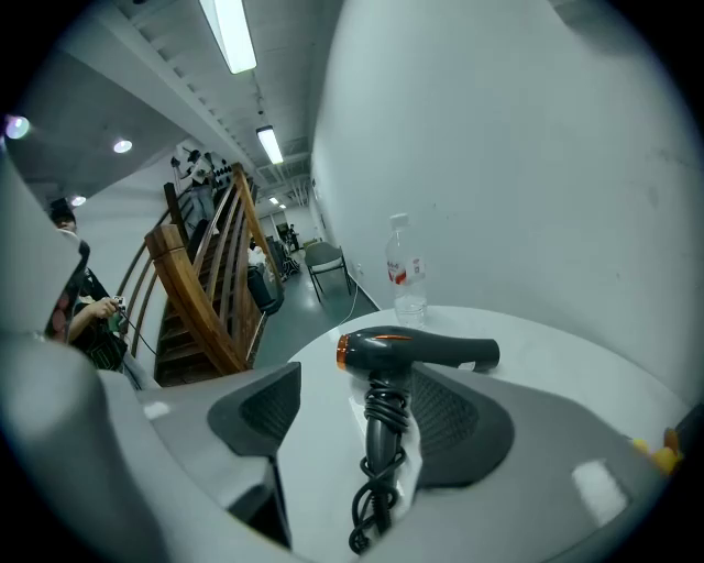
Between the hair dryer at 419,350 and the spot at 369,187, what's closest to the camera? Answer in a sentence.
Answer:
The nearer to the camera, of the hair dryer at 419,350 and the spot at 369,187, is the hair dryer at 419,350.
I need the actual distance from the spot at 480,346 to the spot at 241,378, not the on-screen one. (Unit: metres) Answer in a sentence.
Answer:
The spot at 480,346 and the spot at 241,378 sit about 0.269 meters from each other.
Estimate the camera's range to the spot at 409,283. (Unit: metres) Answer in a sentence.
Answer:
The camera is separated from the spot at 409,283 by 0.280 meters.
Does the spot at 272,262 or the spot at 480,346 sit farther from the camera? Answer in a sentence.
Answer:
In terms of distance to the camera, between the spot at 272,262 and the spot at 480,346 the larger belongs to the spot at 272,262.
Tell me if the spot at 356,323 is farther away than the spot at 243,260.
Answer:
No.
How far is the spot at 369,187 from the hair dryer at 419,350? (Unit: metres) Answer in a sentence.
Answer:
The spot at 369,187 and the hair dryer at 419,350 are 0.989 meters apart.
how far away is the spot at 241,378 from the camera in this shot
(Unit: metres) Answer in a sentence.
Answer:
From where the picture was taken, the spot at 241,378 is about 0.060 meters away.
